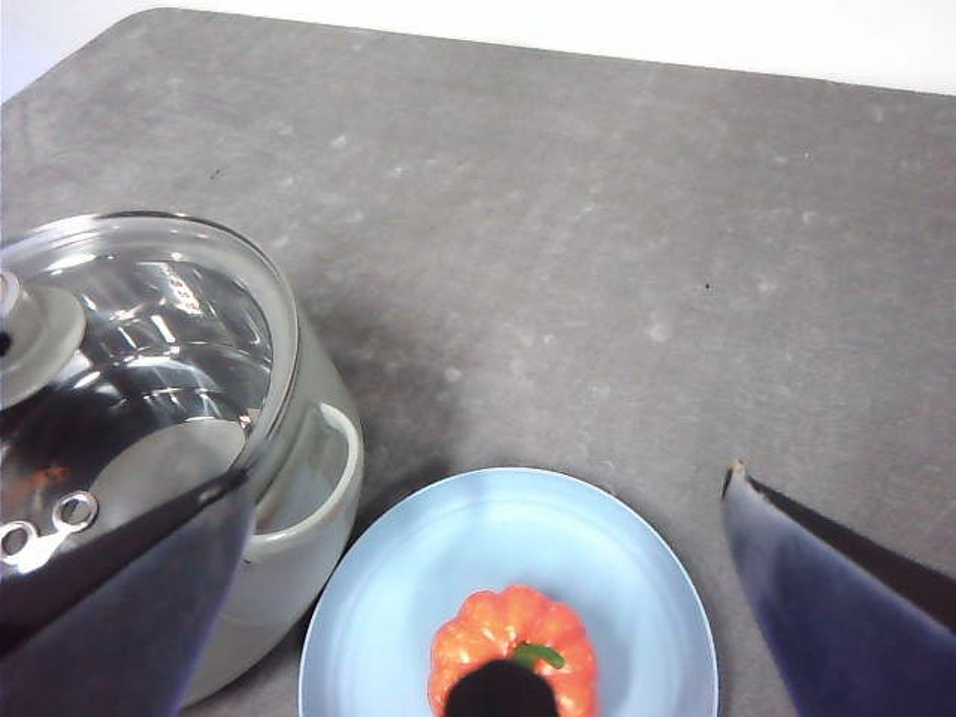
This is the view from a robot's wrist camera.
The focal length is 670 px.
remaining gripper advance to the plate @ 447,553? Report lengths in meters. 0.201
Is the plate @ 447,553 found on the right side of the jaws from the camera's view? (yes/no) no
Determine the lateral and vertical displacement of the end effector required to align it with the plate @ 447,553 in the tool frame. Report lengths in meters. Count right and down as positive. (-0.024, 0.170)
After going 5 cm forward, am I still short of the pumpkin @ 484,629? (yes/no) yes
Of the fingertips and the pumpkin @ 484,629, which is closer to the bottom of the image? the pumpkin @ 484,629
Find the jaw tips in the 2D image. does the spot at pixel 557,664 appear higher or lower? lower
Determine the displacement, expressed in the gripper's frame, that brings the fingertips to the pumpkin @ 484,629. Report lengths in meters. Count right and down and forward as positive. (-0.002, 0.150, 0.121)
